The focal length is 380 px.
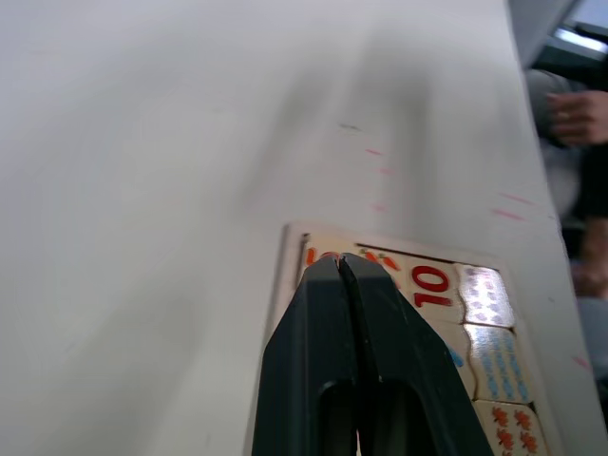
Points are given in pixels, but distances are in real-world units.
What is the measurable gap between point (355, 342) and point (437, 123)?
0.272 meters

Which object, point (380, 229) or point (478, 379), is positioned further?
point (380, 229)

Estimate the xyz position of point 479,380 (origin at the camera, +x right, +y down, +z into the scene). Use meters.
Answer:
(0.078, 0.069, 0.166)

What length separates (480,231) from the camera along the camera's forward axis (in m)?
0.232

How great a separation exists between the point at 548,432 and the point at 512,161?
0.197 metres

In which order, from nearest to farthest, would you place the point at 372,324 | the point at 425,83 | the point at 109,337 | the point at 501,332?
the point at 372,324 → the point at 109,337 → the point at 501,332 → the point at 425,83

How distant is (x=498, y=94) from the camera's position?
351mm

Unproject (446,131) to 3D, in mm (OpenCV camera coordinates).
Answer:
(113, -74, 294)

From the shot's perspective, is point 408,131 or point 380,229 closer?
point 380,229

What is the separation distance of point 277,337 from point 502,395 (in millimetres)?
145

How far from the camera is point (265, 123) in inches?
10.31

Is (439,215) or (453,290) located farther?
(439,215)

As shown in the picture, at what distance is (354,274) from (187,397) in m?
0.104

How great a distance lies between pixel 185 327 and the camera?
162 mm

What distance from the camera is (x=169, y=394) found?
0.474 ft

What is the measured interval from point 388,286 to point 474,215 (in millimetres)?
190

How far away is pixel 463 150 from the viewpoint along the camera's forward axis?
0.927ft

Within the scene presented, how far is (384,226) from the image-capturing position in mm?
220

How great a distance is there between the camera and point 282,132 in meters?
0.258

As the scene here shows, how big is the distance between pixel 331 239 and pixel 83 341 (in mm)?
124

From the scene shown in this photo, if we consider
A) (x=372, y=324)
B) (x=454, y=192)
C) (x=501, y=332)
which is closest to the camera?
(x=372, y=324)

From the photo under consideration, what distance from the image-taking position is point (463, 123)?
30.6cm

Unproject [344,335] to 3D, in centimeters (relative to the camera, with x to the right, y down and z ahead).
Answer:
(0.7, 1.9, 6.4)
